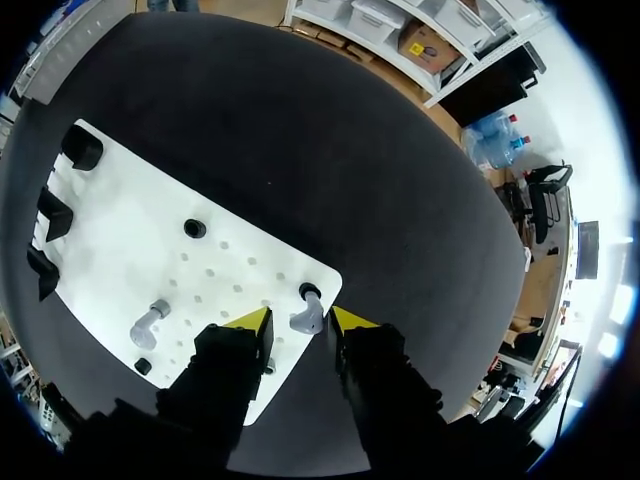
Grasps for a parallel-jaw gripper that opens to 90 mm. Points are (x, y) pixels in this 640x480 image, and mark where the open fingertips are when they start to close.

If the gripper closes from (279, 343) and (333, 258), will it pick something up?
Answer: Yes

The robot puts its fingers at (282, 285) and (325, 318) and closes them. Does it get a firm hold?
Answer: Yes

